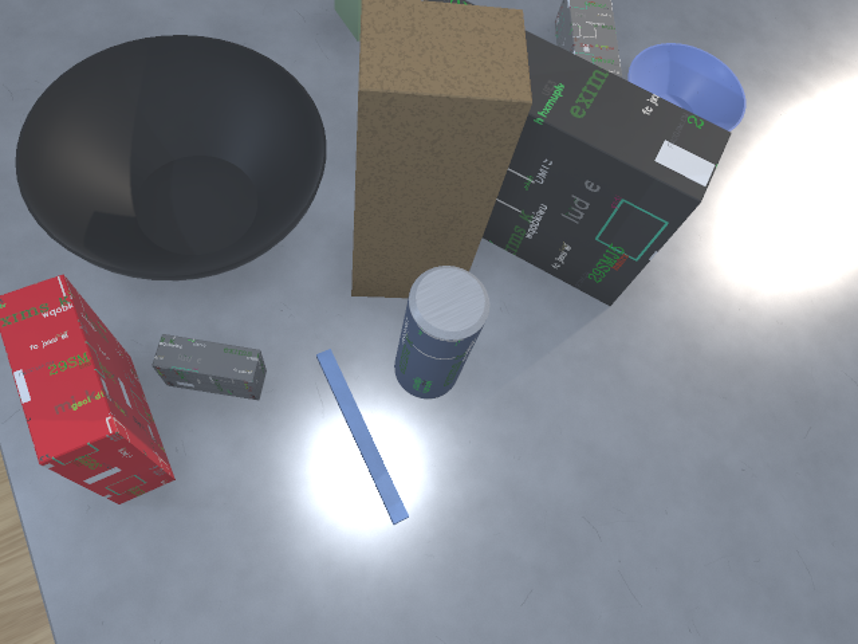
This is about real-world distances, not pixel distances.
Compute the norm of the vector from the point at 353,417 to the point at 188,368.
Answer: 12.7 centimeters
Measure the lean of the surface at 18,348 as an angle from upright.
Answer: 90 degrees
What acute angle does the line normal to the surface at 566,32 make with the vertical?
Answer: 88 degrees
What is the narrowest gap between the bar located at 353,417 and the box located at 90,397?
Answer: 13.1 centimeters
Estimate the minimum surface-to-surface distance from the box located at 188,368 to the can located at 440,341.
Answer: 10.2 centimeters
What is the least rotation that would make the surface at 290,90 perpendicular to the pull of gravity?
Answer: 70 degrees
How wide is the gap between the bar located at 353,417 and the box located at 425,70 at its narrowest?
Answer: 5.4 centimeters
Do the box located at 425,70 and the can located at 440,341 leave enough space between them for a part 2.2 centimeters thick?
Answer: Yep
